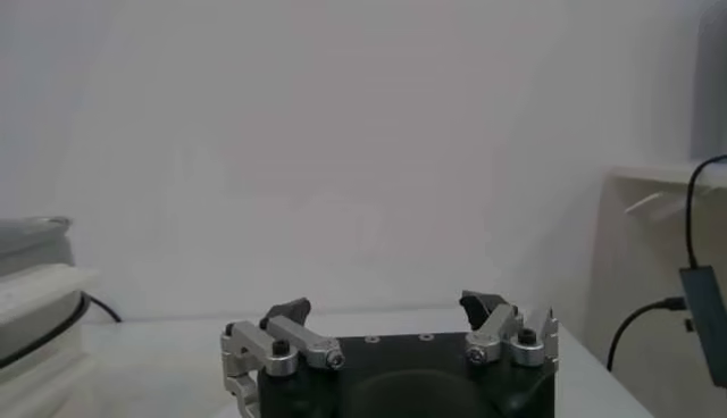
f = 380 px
Looking at this photo, would you say the spot at (602, 379) is nearer to the camera than the spot at (106, 268)? Return a boolean. true
camera to the spot at (256, 277) distance pls
Round it. 0.64 m
The spot at (553, 308) from the spot at (106, 268), distance? Round it. 0.76 m
Estimate the distance between the camera and the spot at (553, 308). Round it. 0.62 m
If I'm looking through this camera, how far away is the spot at (350, 35)? Round it. 0.55 m
Tell me how far into the scene the spot at (565, 110) sits, measured from the camera. Round it. 0.56 m
